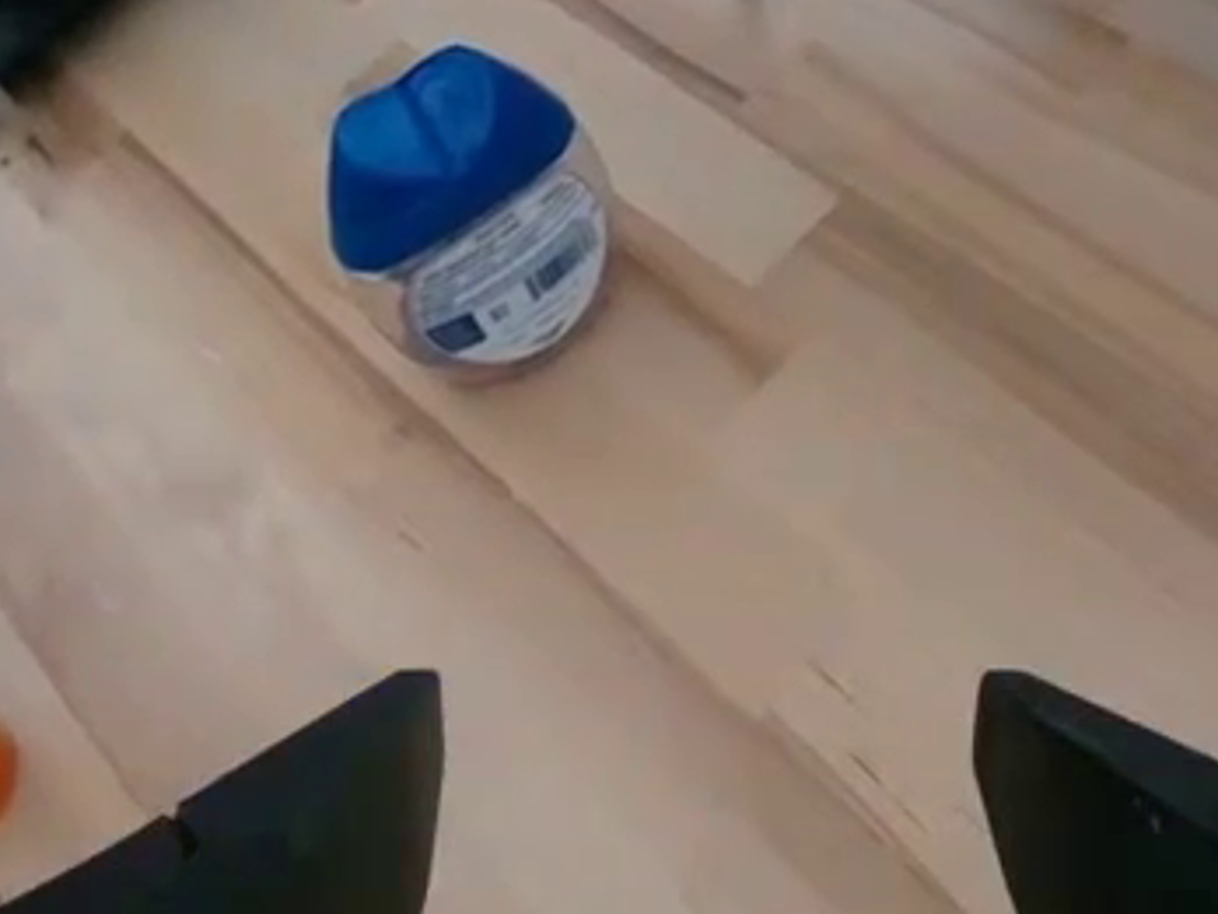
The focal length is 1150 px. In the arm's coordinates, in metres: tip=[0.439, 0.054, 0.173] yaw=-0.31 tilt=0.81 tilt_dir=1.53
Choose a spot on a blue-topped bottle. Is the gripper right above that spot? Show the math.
Blue-topped bottle: at (463, 204)
Where the gripper would land: (860, 899)
Offset right in the image ≈ -0.077 m
Offset up in the image ≈ 0.155 m
Image right, in the arm's axes = (cos(yaw), sin(yaw)) = (cos(-0.31), sin(-0.31)) = (0.952, -0.305)
Image up, in the arm's axes = (-sin(yaw), cos(yaw)) = (0.305, 0.952)
Move = offset right * image right + offset up * image up = -0.077 * (0.952, -0.305) + 0.155 * (0.305, 0.952) = (-0.026, 0.171) m
New position = tip + move = (0.439, 0.054) + (-0.026, 0.171) = (0.413, 0.225) m
Distance to move = sqrt((-0.026)^2 + 0.171^2) = 0.173 m
Lined up (within 0.02 m)? 0.173 >= 0.02, so no
